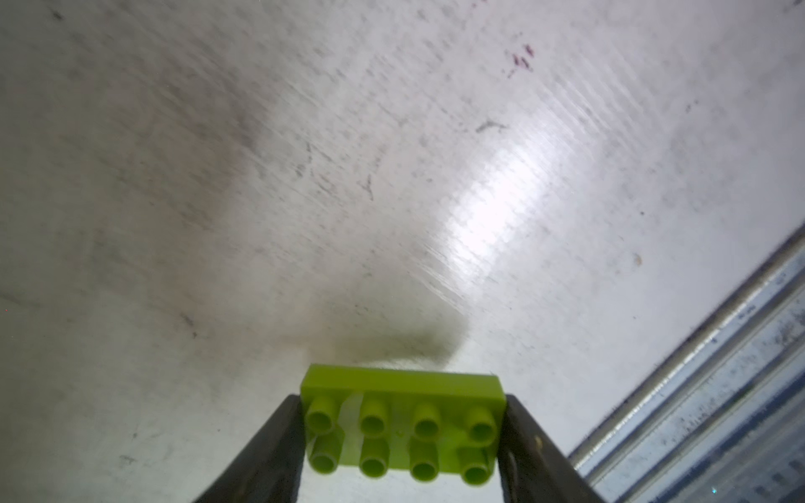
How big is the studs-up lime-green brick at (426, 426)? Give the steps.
Actual size ~ 5.5 cm
Opposite edges: (305, 419), (499, 431)
Size in the image = sqrt((499 - 305)**2 + (431 - 419)**2) = 194 px
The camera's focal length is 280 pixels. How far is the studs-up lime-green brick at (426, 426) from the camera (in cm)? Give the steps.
Distance from the camera = focal length * actual size / size in the image = 280 * 5.5 / 194 = 7.9 cm
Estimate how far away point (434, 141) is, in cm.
9.4
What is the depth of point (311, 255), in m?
0.102
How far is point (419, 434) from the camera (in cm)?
8.0
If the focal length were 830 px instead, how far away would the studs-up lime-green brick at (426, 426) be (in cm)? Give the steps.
Distance from the camera = focal length * actual size / size in the image = 830 * 5.5 / 194 = 23.5 cm
